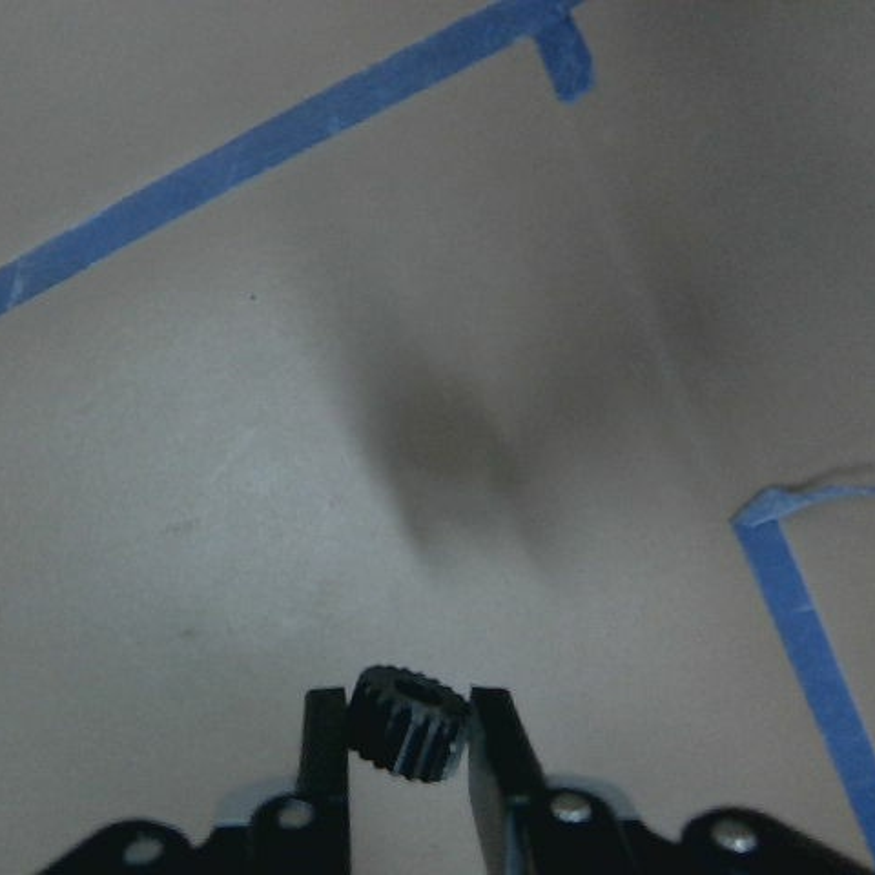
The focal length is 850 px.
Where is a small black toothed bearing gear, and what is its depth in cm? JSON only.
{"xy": [407, 720], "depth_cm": 14.7}
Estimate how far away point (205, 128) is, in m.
0.20
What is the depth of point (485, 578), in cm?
21.1
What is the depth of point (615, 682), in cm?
21.3
